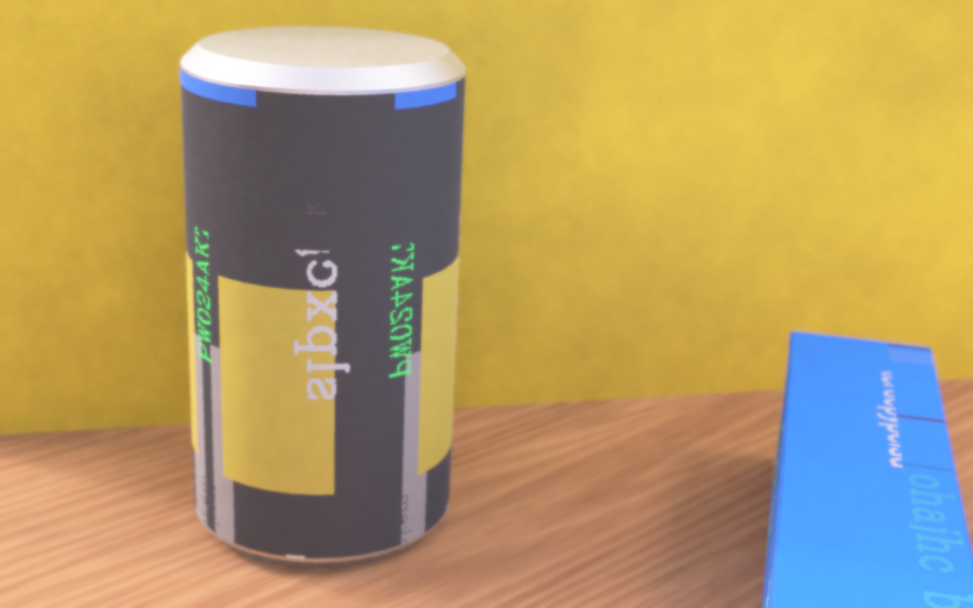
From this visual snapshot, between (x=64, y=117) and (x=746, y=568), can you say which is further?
(x=64, y=117)

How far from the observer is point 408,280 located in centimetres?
31.3

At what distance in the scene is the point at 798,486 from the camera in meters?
0.296

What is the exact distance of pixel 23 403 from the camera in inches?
15.51

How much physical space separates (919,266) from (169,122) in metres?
0.242

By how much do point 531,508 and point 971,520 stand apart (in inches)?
4.69

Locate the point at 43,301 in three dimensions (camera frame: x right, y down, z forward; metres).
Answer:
(-0.124, -0.001, 0.385)

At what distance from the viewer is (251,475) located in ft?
1.063

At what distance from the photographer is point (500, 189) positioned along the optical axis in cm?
40.6

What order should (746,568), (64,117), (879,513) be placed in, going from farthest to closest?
(64,117) > (746,568) > (879,513)

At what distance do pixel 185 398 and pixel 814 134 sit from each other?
0.680ft

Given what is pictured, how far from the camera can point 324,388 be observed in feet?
1.029

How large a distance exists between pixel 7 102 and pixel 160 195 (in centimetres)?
4.7

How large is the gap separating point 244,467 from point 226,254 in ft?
0.171

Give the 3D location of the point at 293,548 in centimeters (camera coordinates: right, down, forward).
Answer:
(-4.6, 5.8, 32.7)

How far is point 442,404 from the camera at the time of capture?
1.105ft

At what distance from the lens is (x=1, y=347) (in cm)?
38.7

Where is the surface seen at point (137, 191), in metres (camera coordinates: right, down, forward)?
(-0.097, -0.031, 0.381)

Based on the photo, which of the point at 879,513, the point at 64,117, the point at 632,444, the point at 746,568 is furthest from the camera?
the point at 632,444

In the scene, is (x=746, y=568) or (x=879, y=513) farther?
(x=746, y=568)

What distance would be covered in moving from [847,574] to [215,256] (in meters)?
0.153

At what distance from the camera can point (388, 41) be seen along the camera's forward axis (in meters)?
0.329
